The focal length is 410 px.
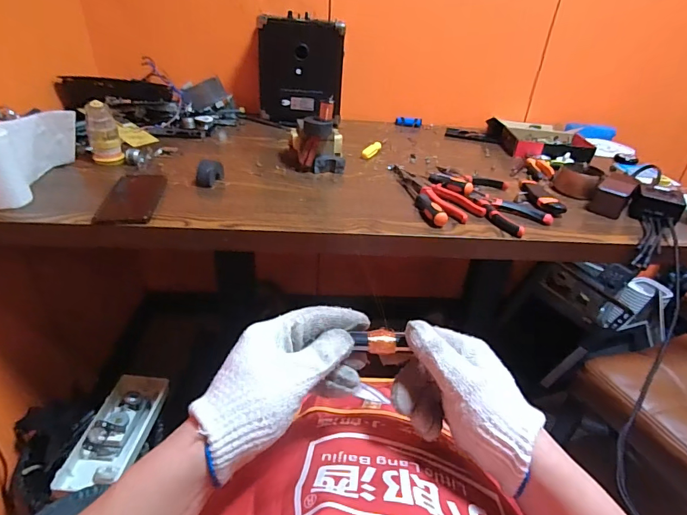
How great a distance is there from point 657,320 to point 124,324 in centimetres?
156.6

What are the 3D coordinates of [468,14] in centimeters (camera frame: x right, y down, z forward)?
(33.4, -64.6, 108.4)

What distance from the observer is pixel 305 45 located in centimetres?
97.2

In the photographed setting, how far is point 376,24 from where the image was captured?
111.8 centimetres

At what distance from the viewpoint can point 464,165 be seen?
0.922 meters

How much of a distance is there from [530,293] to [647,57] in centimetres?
95.7

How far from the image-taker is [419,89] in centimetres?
122.3

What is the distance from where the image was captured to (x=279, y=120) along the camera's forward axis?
1.057 meters

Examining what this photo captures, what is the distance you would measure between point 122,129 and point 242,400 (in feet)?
2.577

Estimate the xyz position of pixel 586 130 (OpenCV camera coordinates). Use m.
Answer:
(0.718, -0.377, 1.196)

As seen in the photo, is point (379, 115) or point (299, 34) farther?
point (379, 115)

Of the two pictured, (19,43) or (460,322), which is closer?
(19,43)

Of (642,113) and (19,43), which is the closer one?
(19,43)

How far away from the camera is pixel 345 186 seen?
0.775 m

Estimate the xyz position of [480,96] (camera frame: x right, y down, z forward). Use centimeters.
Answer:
(39.9, -46.8, 118.7)

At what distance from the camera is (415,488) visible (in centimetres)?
31.0

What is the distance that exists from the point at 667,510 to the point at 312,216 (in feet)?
3.585

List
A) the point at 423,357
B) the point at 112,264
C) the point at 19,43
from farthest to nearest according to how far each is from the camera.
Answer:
1. the point at 112,264
2. the point at 19,43
3. the point at 423,357

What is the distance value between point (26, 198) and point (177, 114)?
17.75 inches

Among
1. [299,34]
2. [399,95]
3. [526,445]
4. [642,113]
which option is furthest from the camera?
[642,113]

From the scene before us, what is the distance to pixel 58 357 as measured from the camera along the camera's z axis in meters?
0.979

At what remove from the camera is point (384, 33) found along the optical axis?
44.59 inches

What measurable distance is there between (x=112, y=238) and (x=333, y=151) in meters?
0.639
